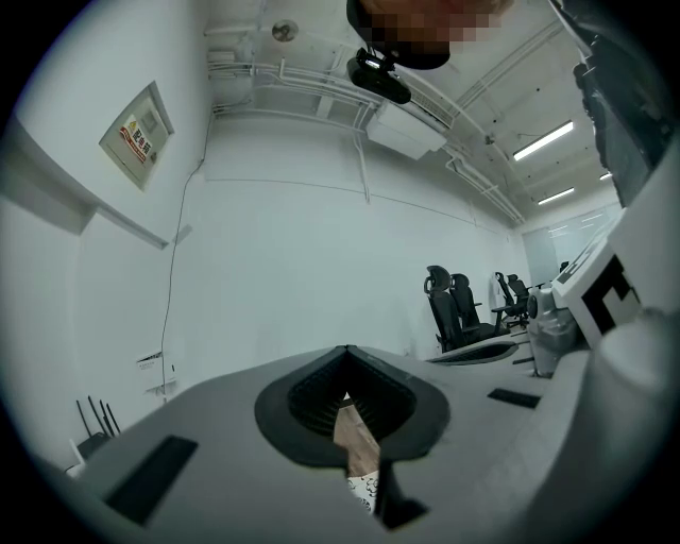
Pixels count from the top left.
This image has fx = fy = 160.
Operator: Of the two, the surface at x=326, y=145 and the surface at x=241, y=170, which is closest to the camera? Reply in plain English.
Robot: The surface at x=241, y=170 is closest.
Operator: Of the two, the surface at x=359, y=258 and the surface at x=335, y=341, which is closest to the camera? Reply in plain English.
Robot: The surface at x=335, y=341 is closest.
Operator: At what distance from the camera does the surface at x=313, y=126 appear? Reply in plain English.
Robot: About 4.8 ft from the camera.
